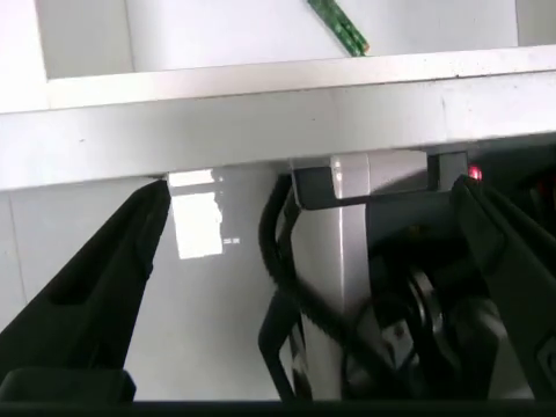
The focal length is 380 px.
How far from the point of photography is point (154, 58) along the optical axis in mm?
253

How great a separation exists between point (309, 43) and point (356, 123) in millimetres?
160

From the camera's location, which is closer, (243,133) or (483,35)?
(243,133)

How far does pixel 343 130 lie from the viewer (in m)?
0.131

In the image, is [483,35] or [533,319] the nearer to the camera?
[533,319]

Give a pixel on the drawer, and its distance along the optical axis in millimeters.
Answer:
(263,104), 128 millimeters

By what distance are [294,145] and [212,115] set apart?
1.13 inches

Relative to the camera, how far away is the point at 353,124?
13.2cm

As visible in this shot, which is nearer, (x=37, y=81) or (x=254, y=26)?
(x=37, y=81)

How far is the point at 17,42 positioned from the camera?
0.132m

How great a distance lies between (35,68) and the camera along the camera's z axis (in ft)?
0.438

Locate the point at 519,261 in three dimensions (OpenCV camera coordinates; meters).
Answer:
(0.060, 0.013, 0.092)

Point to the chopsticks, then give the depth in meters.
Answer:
[336,27], 0.263 meters

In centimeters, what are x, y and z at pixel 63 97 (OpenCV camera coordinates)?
(-7.5, -3.9, 13.5)

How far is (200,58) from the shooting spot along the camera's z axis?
0.847 feet

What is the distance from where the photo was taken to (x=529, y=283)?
0.088 m

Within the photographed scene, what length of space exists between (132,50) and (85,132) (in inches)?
6.05

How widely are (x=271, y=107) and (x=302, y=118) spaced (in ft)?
0.037

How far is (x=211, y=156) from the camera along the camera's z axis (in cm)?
12.5
